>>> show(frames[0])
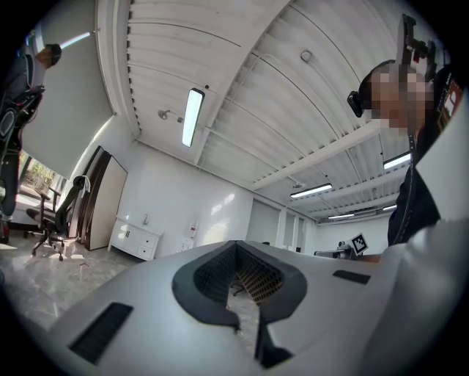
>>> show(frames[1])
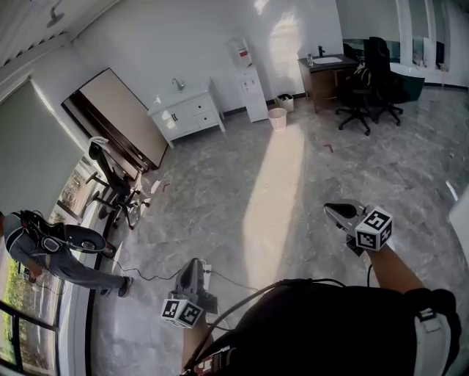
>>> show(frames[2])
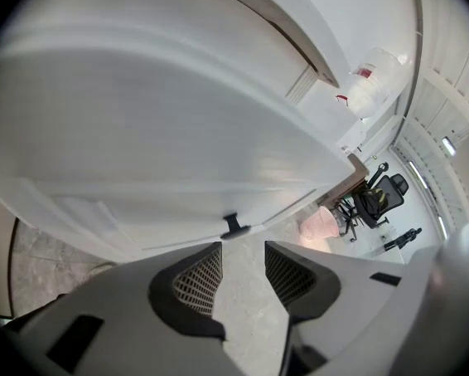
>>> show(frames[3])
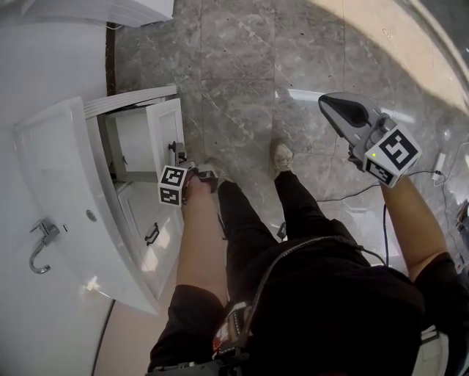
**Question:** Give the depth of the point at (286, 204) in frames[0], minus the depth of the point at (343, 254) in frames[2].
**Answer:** 10.5 feet

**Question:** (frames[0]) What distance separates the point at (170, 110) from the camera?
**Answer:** 5.7 feet

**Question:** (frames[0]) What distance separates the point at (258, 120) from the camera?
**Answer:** 5.4 feet

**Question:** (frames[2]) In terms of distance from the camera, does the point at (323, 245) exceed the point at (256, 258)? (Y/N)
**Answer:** Y

